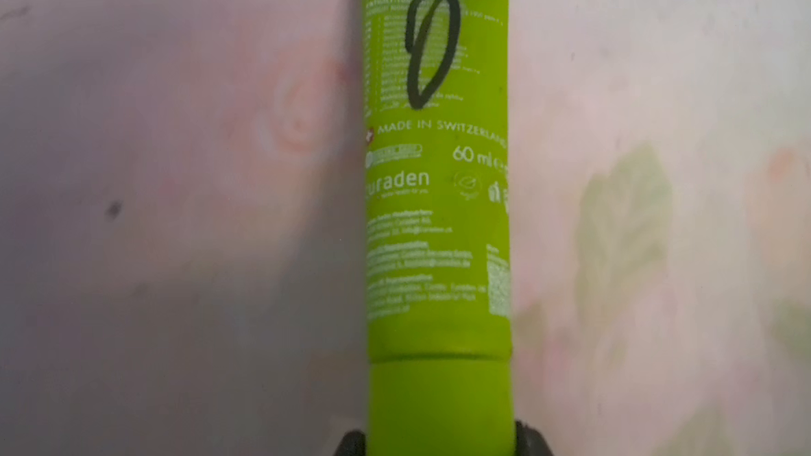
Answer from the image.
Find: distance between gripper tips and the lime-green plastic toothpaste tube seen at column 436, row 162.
0.051m

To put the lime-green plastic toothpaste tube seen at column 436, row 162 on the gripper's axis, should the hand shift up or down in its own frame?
up

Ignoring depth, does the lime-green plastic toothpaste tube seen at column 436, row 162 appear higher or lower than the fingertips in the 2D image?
higher

